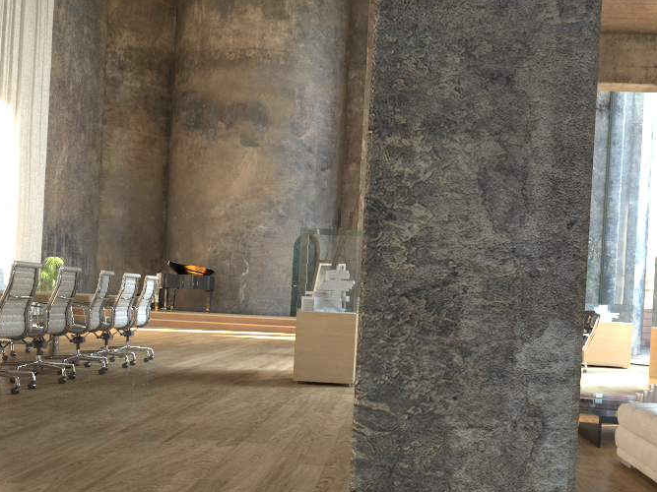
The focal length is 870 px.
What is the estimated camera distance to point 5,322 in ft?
22.1

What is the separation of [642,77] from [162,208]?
58.2ft

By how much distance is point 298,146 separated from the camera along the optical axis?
23617 millimetres

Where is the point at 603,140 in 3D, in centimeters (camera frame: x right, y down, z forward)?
(496, -190, 1569)

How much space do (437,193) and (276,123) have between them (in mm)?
21967

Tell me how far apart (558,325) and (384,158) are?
1.57 ft

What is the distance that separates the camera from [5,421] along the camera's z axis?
5286 mm

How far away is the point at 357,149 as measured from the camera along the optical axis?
82.2ft

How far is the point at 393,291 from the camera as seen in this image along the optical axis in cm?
172

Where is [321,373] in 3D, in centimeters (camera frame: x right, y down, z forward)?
(-7, 126, 847)

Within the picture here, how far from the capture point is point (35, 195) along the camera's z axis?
19325 mm

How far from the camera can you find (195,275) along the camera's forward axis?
22.6 metres

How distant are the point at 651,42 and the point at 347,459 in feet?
22.0

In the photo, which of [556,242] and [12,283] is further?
[12,283]

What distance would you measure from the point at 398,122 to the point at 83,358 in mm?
7444

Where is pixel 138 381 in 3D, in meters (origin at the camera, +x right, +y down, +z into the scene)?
(-1.76, 1.26, 8.01)

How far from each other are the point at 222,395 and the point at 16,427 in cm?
235

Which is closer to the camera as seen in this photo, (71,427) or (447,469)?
(447,469)

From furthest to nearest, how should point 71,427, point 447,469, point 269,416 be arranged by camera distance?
point 269,416, point 71,427, point 447,469

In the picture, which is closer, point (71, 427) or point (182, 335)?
point (71, 427)

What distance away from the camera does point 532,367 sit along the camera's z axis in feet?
5.54

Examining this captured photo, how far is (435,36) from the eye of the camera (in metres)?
1.75

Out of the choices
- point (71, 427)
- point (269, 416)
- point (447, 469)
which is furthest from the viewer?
point (269, 416)
